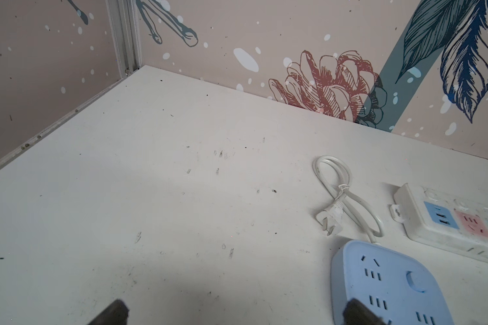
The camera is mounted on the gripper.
Q: In the camera view, which side of the white socket block at 453,221, left or right, faces toward the gripper?
A: left
Q: Suppose the frame were flipped horizontally; would the blue round-cornered socket then be rightward of the white socket block at 453,221?
A: yes
Q: With the picture turned half a revolution, where would the gripper lie relative to the plug, right or left?
A: right
Q: If the screen darkens row by row starting at the bottom, which of the blue round-cornered socket or the white socket block at 453,221 goes dark first?
A: the blue round-cornered socket
Q: Between saying the plug is on the photo's right and saying it is on the photo's left, which is the mistake, the first or the second?
A: the second
